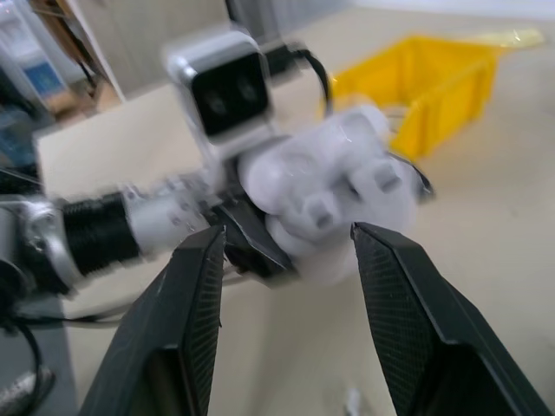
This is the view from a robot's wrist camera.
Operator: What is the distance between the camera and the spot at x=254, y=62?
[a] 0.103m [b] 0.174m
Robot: [b]
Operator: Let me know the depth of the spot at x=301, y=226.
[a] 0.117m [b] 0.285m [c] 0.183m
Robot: [a]
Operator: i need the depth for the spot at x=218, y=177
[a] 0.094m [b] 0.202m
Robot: [b]
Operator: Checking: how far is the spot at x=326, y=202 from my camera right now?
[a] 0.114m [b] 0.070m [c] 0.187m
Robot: [a]
